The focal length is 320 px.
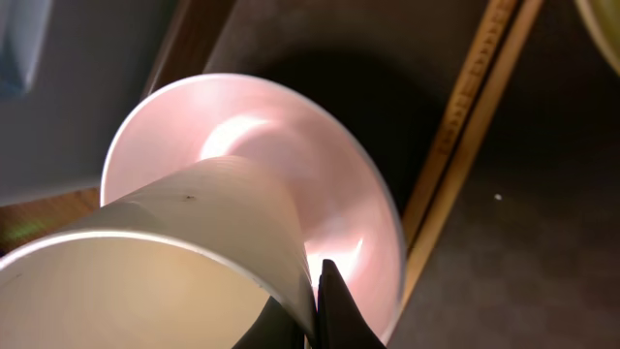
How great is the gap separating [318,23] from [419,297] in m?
0.127

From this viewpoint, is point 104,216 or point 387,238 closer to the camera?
point 104,216

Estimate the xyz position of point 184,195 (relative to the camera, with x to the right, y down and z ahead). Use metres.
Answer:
(-0.032, 0.006, 0.082)

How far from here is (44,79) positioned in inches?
4.52

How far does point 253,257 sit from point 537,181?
110 millimetres

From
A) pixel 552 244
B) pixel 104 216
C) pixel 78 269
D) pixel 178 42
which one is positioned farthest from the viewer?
pixel 178 42

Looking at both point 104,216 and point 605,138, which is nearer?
point 104,216

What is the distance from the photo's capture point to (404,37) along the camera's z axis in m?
0.119

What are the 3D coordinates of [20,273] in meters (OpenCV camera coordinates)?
(-0.069, 0.024, 0.075)

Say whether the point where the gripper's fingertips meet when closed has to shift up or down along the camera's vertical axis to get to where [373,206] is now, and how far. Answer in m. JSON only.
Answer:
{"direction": "up", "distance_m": 0.021}

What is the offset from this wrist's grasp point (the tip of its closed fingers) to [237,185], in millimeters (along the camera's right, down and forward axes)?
(-22, -31, 8)

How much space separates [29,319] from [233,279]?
0.061m

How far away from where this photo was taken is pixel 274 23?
0.133 meters

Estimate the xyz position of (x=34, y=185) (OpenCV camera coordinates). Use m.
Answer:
(-0.123, 0.006, 0.140)

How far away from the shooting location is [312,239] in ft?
0.481

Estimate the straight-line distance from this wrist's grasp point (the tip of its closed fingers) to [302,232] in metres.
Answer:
0.053

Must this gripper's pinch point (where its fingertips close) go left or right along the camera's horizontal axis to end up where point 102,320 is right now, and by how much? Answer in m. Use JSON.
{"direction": "left", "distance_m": 0.063}

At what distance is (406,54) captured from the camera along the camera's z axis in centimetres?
12.0

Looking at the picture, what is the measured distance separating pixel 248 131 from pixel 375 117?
0.182 ft

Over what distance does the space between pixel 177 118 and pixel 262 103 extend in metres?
0.035

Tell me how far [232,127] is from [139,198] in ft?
0.221

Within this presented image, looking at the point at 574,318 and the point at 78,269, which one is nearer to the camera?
the point at 78,269

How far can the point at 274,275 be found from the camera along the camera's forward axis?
0.226ft

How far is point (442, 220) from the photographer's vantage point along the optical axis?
0.130 meters

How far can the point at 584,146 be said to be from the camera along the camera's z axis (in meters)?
0.110

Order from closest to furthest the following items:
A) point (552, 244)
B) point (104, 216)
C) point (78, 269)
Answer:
point (104, 216)
point (78, 269)
point (552, 244)

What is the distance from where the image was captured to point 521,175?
11.8 cm
